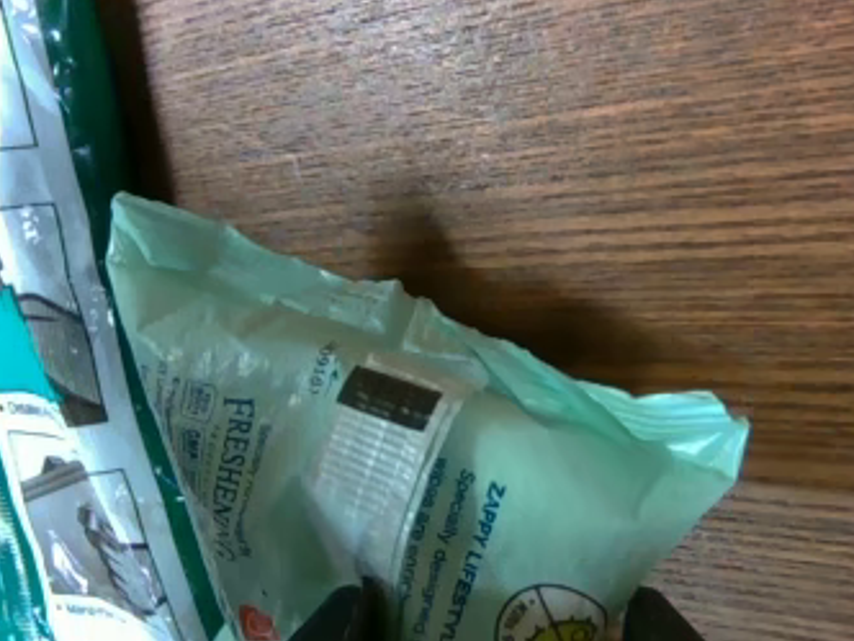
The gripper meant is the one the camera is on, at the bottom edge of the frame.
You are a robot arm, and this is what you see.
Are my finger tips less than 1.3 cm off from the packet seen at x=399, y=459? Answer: no
